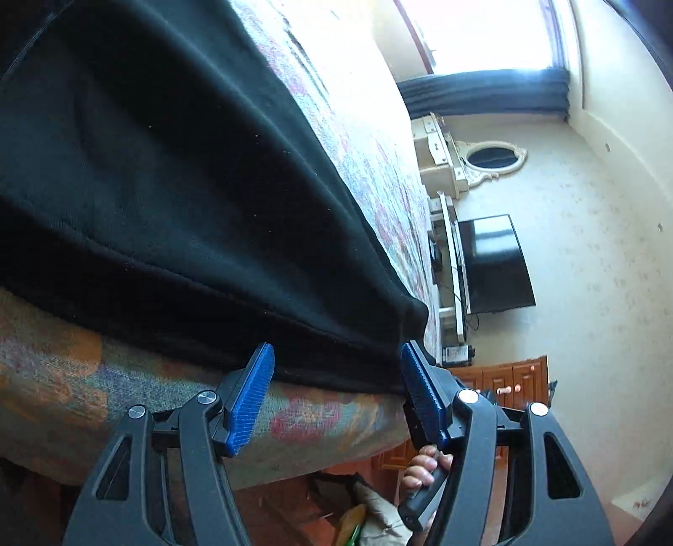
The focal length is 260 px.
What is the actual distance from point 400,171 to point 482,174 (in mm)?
2252

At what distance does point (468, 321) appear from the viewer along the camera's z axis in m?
1.577

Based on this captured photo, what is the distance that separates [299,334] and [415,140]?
2718 mm

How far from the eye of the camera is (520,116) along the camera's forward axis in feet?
6.983

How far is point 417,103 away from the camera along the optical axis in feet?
7.484

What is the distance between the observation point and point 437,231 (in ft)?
6.291

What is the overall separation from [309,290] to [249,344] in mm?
52

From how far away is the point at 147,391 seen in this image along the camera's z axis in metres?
0.073

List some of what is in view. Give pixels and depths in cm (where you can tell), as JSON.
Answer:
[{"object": "floral bedspread", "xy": [125, 398]}, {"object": "wooden cabinet", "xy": [504, 382], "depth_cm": 103.2}, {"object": "oval mirror", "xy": [492, 157]}, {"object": "dark TV", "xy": [492, 264], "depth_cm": 156.9}]

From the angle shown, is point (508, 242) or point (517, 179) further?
point (517, 179)

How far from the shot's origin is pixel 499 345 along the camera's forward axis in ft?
4.837

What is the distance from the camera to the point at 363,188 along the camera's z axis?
0.278 m

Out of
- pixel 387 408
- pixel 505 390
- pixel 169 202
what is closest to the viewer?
pixel 169 202

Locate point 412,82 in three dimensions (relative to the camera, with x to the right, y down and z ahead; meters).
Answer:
(0.818, -2.157, 2.084)

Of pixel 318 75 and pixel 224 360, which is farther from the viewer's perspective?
pixel 318 75

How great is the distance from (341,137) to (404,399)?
342 millimetres

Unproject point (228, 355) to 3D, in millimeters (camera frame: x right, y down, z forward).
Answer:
(-50, 34, 109)

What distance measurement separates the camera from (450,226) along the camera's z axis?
1.772 m
